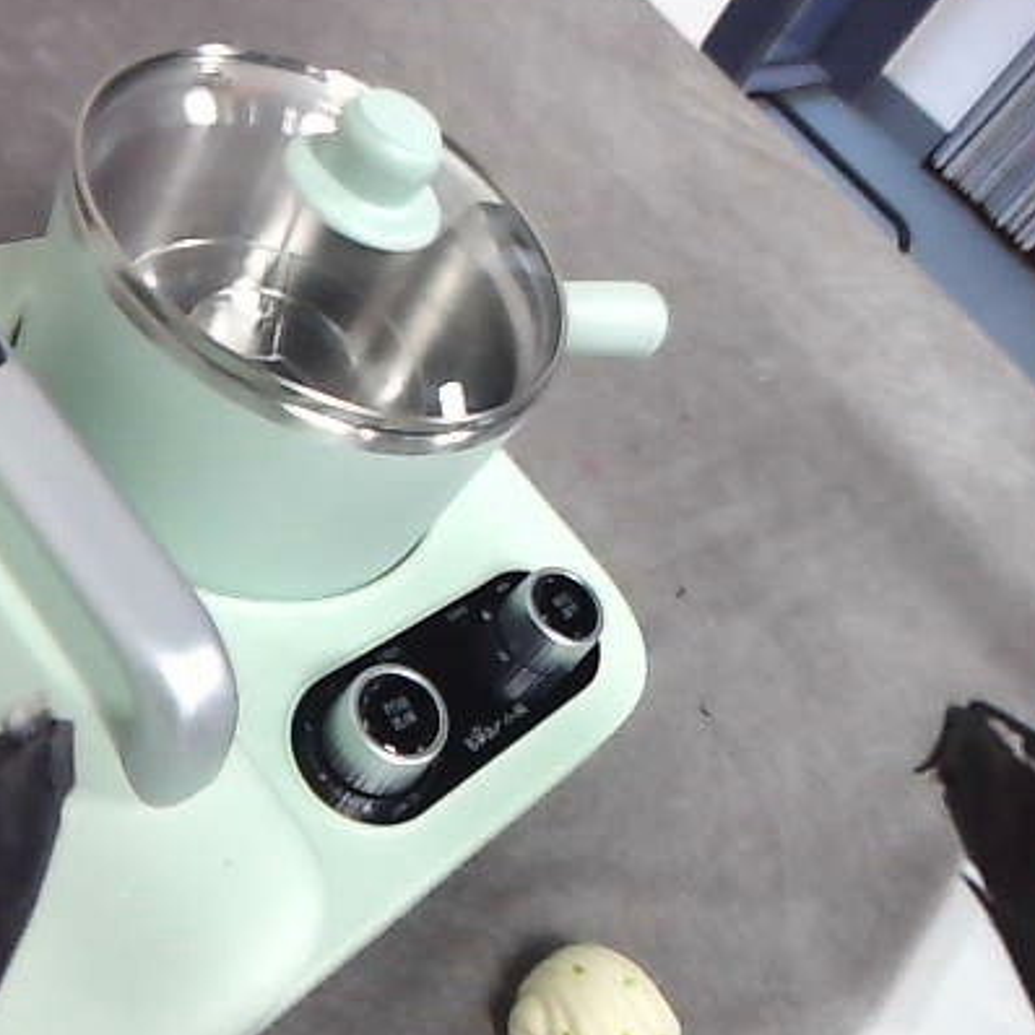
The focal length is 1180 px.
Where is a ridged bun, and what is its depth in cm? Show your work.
Location: (594, 1020)
Edge pixels: (510, 1014), (674, 1014)
Size in pixels = 674 − 510 = 164 px
Actual size ≈ 5.3 cm
Depth = focal length × actual size / size in pixels = 1180 × 5.3 / 164 = 38.1 cm
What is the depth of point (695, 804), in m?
0.481
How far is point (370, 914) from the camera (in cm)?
32.6
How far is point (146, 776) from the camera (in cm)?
27.6
